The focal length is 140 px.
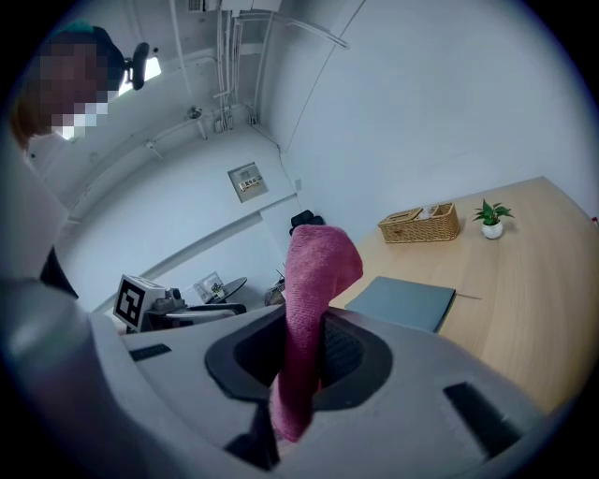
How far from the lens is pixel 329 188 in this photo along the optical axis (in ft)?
5.48

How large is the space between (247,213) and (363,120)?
6.182 feet

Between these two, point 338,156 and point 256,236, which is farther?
point 256,236

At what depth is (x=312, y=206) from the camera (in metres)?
2.28

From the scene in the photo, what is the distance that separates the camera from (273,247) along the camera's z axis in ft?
7.41

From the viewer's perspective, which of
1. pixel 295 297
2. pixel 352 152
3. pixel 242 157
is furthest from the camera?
pixel 242 157

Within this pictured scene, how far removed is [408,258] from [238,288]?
154.5 centimetres

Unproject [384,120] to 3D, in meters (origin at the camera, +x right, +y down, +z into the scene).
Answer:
(0.582, -0.809, 0.728)

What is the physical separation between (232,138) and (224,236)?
67.77 inches

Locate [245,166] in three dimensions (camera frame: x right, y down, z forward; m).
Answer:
(-0.909, -1.172, 2.120)

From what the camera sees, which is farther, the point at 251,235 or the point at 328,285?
the point at 251,235

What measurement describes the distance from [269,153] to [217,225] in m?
1.51

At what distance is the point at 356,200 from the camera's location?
139.4 centimetres

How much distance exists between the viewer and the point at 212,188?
6.335ft

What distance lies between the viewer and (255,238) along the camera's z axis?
2.17m

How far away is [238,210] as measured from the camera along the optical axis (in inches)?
80.66

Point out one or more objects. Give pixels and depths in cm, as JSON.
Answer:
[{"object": "notebook", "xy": [405, 301], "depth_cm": 24.6}, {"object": "cloth", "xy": [308, 318], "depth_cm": 8.3}]

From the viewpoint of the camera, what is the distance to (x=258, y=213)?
2202mm
